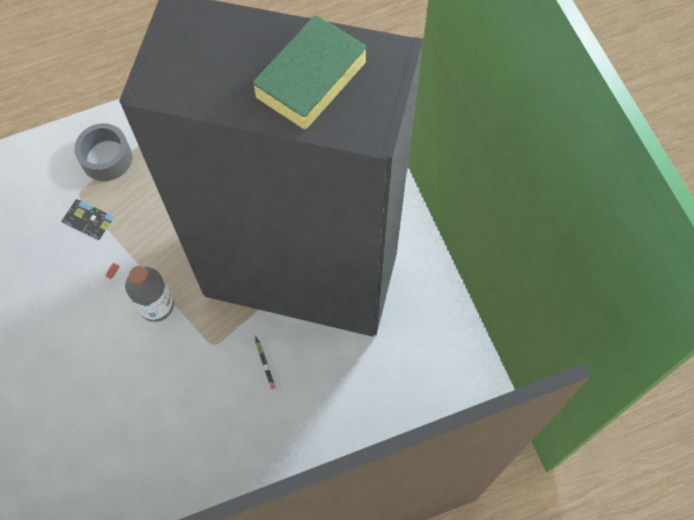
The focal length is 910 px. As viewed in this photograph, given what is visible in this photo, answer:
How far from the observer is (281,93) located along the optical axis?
0.988 m

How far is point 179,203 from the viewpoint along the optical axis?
1.245 m

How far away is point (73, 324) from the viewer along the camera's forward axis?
62.51 inches

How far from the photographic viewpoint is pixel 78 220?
1664 millimetres

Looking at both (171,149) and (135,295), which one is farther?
(135,295)

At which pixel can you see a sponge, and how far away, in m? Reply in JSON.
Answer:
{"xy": [310, 72], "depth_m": 0.998}

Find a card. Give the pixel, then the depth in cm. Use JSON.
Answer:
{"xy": [87, 218], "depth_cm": 166.4}

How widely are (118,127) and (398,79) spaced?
0.869 meters

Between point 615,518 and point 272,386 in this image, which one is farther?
point 615,518

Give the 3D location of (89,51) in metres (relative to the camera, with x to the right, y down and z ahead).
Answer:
(-0.804, -0.653, 2.813)

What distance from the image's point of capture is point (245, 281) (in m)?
1.474

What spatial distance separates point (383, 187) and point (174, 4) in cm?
33.2

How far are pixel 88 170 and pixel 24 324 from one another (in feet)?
1.000

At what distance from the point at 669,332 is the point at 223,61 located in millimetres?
787

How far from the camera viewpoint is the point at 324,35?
1.016 m

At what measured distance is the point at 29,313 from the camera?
159.5 centimetres

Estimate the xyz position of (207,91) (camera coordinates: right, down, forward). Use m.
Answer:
(-0.158, -0.191, 1.026)

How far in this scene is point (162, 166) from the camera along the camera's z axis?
1148mm

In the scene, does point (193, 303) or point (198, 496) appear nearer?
point (198, 496)

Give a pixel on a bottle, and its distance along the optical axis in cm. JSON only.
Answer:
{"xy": [149, 294], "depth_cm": 148.7}
